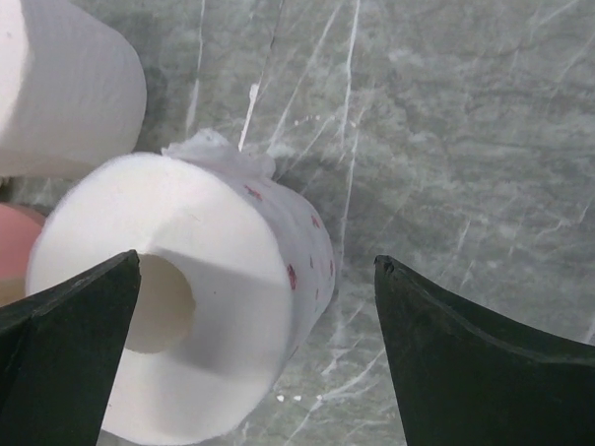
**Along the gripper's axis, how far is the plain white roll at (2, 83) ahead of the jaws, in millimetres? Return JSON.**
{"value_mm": 88}

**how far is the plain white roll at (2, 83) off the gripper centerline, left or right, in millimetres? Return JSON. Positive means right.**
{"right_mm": -118}

